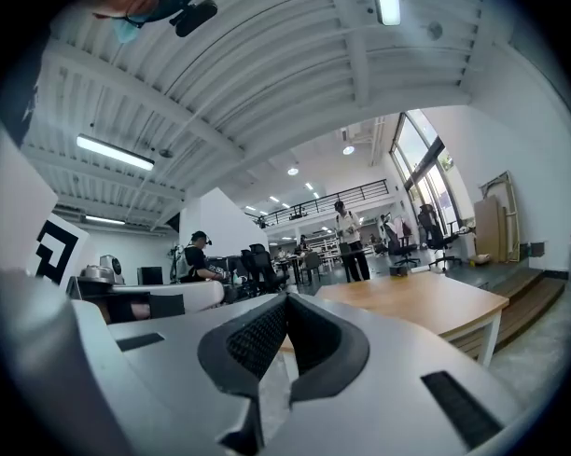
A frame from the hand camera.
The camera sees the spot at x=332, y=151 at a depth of 20 ft.
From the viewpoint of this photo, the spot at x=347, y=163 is 21 ft away.
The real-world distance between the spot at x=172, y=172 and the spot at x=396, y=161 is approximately 24 ft.
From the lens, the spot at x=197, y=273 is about 5 ft away.
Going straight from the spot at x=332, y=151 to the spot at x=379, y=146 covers 7 ft.
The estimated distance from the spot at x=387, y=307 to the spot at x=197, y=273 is 7 ft.
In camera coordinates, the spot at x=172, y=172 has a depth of 7 ft.
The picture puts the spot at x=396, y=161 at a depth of 15 ft.
